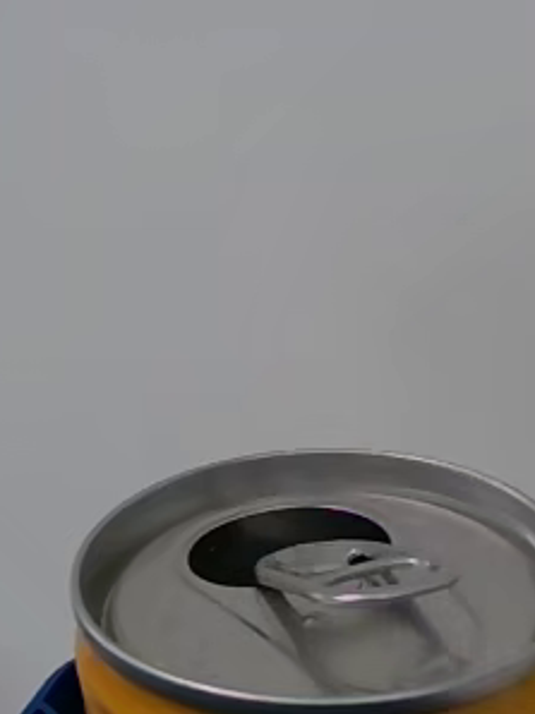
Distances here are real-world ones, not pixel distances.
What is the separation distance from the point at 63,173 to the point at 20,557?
0.812 feet

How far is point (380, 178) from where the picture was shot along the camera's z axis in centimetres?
42.3

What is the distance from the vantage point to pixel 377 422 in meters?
0.455

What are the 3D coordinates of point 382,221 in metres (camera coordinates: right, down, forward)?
(0.053, -0.062, 0.429)

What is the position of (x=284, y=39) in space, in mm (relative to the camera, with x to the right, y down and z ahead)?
(8, -147, 432)

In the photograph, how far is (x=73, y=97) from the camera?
499mm

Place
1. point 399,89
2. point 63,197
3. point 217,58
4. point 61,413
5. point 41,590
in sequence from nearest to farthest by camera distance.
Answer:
point 399,89 < point 217,58 < point 63,197 < point 61,413 < point 41,590

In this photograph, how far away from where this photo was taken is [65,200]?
1.699ft

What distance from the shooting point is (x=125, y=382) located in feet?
1.748

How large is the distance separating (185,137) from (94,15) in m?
0.080

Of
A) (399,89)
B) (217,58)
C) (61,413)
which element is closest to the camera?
(399,89)

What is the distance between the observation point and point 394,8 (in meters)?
0.402

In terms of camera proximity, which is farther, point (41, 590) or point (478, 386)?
point (41, 590)

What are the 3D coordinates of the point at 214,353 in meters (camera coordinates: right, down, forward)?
(-0.027, -0.002, 0.498)

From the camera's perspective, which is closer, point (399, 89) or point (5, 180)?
point (399, 89)

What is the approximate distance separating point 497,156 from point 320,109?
0.088 metres

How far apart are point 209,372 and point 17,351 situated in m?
0.129

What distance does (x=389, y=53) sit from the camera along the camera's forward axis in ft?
1.337

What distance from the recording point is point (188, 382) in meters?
0.512

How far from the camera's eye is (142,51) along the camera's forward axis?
1.549 ft

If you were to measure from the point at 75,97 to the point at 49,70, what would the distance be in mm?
21

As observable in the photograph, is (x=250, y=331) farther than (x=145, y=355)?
No

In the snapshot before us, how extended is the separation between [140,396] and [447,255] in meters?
0.202
